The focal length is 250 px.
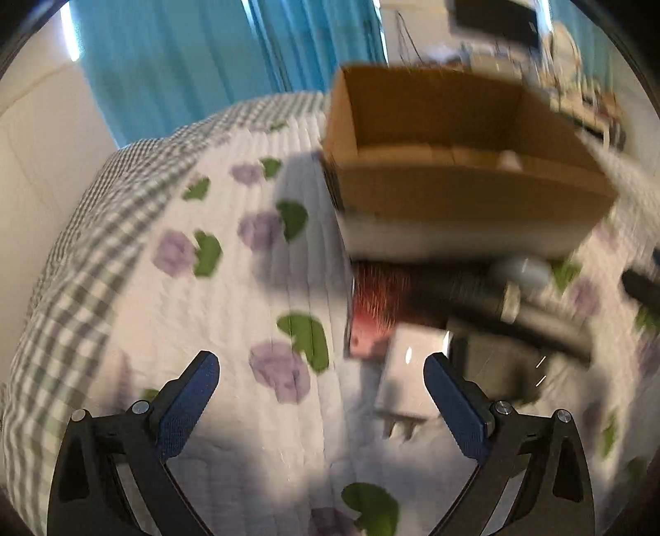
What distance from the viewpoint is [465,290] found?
131 mm

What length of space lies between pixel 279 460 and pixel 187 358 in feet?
0.237

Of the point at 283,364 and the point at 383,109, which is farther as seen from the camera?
the point at 383,109

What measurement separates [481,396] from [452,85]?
272 millimetres

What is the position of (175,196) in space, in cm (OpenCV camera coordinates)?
(-13.0, -7.8, 19.4)

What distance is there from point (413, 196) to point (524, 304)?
9.7cm

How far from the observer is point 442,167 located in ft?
0.286

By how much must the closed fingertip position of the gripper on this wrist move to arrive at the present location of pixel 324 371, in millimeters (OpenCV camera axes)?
(3, 20, 21)

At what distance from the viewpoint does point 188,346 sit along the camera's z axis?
12.0 cm

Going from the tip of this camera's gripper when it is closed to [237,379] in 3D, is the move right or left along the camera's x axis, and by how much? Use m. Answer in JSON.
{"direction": "left", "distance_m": 0.045}

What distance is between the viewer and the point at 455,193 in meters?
0.097

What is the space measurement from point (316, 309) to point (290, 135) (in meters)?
0.252

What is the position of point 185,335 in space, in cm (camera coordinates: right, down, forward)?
(-7.4, 2.9, 12.3)

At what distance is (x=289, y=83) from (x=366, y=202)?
2150 millimetres

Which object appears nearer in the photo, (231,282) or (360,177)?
(360,177)

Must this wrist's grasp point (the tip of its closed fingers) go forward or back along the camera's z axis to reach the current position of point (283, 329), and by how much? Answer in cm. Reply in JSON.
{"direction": "forward", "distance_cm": 3.2}

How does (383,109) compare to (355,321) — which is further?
(383,109)

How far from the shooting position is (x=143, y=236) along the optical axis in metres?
0.148

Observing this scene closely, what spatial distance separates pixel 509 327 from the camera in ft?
0.365

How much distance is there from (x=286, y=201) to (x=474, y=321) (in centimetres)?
18.0

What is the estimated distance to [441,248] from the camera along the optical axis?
0.132 m

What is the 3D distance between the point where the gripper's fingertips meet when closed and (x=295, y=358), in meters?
0.031

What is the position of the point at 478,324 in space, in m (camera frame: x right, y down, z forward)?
(0.088, 0.023, 0.121)

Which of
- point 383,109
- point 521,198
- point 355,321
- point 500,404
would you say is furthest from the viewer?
point 383,109

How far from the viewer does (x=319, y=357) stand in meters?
0.156

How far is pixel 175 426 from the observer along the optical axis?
6.2 cm

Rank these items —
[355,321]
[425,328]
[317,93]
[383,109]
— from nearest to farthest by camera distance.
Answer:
[425,328] → [355,321] → [383,109] → [317,93]
